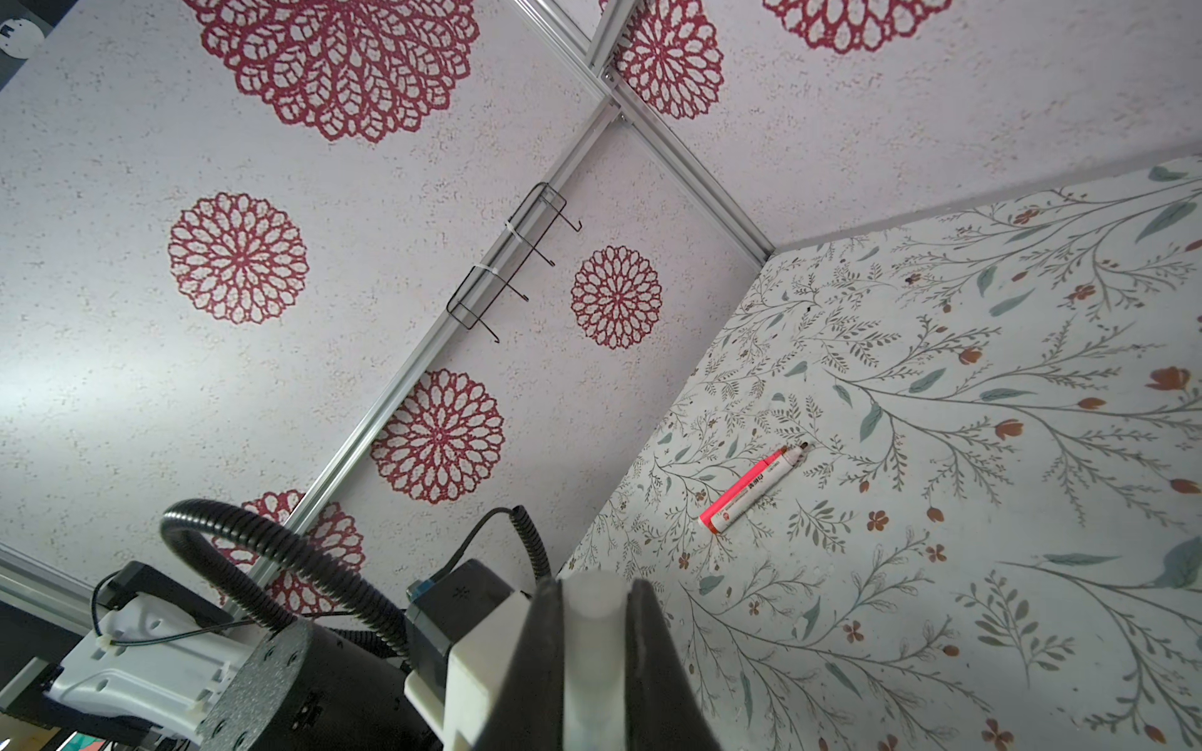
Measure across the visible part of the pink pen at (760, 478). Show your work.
True size ≈ 12.9 cm
Edges: (706, 526), (803, 442)
Apparent size = √((803 - 706)² + (526 - 442)²) = 128 px
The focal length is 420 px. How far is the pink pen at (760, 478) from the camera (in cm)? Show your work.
Distance from the camera = focal length · true size / apparent size = 420 · 12.9 / 128 = 42.3 cm
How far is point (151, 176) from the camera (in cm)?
55.8
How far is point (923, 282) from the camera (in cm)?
42.7
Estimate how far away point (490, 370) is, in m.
0.70
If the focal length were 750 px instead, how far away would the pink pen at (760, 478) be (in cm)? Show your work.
Distance from the camera = focal length · true size / apparent size = 750 · 12.9 / 128 = 75.6 cm
